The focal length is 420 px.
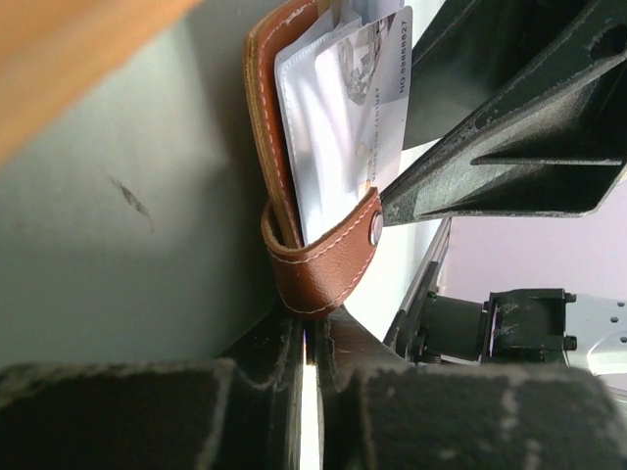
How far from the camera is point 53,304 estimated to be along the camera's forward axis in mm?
67

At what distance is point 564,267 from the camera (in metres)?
0.67

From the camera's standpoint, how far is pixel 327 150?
11.8 centimetres

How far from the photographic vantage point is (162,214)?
0.284 feet

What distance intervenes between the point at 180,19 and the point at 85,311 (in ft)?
0.19

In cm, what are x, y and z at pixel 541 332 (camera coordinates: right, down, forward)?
(20.8, 8.9, 38.1)

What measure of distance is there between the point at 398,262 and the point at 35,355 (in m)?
0.30

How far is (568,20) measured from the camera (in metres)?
0.15

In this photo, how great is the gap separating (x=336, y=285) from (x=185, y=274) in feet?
0.12

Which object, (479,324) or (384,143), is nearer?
(384,143)

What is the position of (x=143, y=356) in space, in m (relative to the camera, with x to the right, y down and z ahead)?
(-0.035, 0.025, 0.087)

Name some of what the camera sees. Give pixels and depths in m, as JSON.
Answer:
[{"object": "card holder", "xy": [266, 117], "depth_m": 0.093}]

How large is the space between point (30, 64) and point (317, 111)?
0.215 feet

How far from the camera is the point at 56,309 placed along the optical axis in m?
0.07

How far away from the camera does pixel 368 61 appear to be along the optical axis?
0.12 m

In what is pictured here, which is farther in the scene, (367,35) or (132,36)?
(367,35)

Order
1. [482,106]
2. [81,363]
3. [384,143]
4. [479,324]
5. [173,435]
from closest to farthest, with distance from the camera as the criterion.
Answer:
[173,435] → [81,363] → [482,106] → [384,143] → [479,324]

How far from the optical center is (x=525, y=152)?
0.14m
